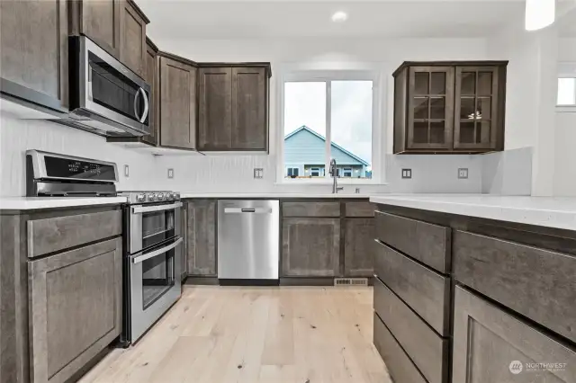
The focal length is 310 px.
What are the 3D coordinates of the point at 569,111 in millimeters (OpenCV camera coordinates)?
(2702, -765, 2996)

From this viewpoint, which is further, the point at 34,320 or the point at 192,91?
the point at 192,91

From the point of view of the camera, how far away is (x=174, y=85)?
3105mm

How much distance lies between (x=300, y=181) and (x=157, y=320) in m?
2.10

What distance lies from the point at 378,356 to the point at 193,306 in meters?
1.53

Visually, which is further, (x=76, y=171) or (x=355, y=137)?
(x=355, y=137)

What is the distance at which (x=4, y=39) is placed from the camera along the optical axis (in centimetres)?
131

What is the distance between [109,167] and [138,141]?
363 mm

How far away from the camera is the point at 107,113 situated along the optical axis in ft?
6.32

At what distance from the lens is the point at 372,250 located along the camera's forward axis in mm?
3041

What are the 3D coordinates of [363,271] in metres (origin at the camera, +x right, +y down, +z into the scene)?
(0.74, 0.79, 3.06)

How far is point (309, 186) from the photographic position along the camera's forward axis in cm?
365

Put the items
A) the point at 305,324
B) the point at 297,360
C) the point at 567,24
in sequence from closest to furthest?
1. the point at 297,360
2. the point at 305,324
3. the point at 567,24

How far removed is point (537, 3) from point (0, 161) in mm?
2769

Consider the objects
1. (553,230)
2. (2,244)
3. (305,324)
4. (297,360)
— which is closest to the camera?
(553,230)

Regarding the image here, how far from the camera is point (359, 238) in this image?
306 centimetres

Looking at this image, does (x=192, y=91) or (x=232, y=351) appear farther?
(x=192, y=91)

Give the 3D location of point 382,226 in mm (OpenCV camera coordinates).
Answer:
(505, 184, 1658)

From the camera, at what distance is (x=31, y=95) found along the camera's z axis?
56.1 inches

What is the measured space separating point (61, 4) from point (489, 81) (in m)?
3.63

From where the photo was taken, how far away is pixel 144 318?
2043 mm

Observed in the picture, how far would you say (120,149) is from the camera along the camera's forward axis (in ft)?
9.61

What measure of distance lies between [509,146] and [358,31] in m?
1.99
